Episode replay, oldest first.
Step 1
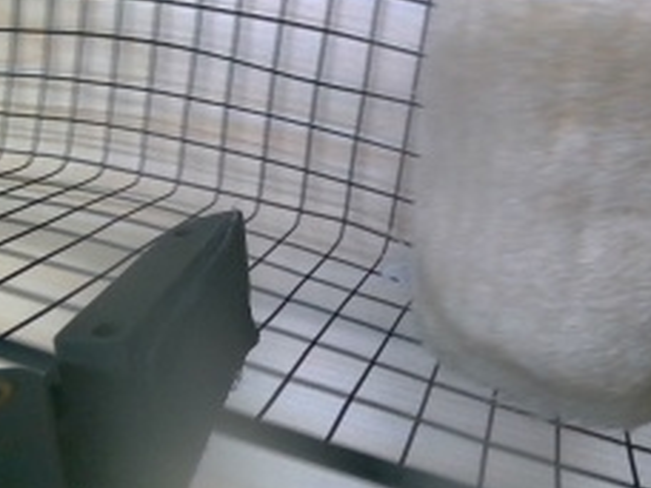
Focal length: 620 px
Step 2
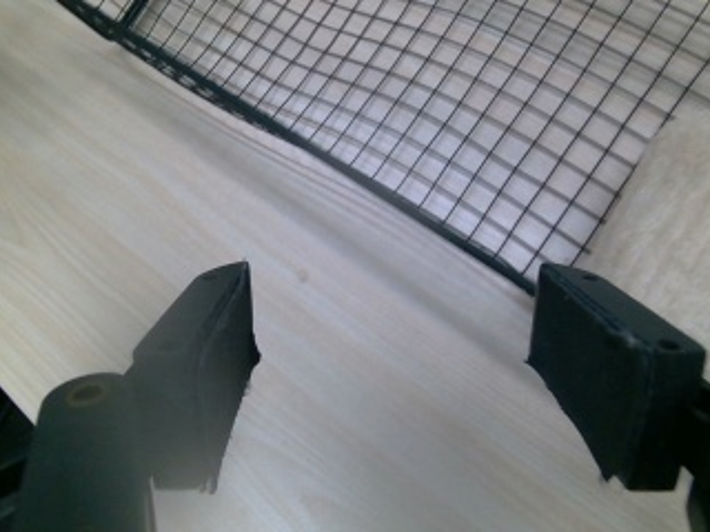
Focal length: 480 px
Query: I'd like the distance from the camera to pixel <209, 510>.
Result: About 9 inches.
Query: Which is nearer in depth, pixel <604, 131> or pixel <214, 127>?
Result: Pixel <604, 131>.
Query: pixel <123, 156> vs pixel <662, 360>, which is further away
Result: Pixel <123, 156>.
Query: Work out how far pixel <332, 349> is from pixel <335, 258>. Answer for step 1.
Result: About 1 inch.
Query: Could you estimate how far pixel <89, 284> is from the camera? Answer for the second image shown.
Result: About 10 inches.
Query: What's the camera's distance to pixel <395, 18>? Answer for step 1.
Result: About 6 inches.
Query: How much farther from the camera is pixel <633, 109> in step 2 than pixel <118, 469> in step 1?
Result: 5 inches.
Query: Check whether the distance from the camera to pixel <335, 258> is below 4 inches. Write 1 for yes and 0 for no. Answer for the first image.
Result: 0
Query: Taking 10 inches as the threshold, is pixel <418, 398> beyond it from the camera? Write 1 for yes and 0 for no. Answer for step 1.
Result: 0
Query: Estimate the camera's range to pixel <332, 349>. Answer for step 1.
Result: About 8 inches.
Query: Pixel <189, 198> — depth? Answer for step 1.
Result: About 8 inches.
